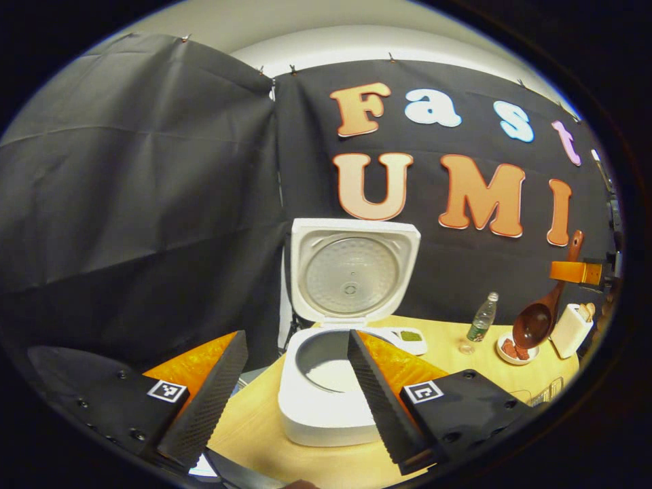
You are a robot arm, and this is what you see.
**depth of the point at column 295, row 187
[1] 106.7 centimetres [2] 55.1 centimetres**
1

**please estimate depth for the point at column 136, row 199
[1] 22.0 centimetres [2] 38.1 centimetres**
2

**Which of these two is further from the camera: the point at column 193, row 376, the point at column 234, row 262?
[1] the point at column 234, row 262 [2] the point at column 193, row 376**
1

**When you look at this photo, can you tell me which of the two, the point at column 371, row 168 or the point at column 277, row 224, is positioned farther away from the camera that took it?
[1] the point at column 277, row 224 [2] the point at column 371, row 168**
1

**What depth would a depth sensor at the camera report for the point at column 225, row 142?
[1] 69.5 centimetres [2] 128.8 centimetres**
1

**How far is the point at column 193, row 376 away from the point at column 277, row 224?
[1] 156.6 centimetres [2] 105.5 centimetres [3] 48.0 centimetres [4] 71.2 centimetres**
2

